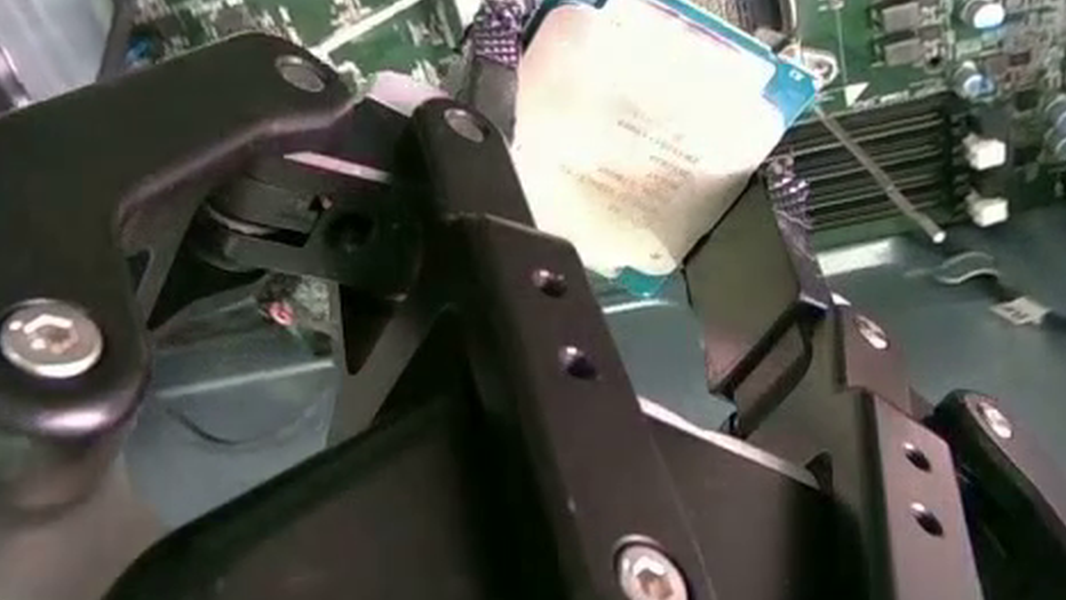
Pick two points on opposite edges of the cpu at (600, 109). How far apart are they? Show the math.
Actual span ≈ 4.2 cm
Opposite edges: (519, 61), (737, 192)
Span in pixels = √((737 − 519)² + (192 − 61)²) = 254 px
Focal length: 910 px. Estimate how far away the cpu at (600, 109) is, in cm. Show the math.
Depth = focal length × actual span ÷ span in pixels = 910 × 4.2 ÷ 254 = 15.0 cm
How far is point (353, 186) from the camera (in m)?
0.101
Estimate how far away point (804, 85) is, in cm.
14.4
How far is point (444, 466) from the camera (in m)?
0.071
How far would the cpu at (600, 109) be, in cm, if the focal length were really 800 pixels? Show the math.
Depth = focal length × actual span ÷ span in pixels = 800 × 4.2 ÷ 254 = 13.2 cm
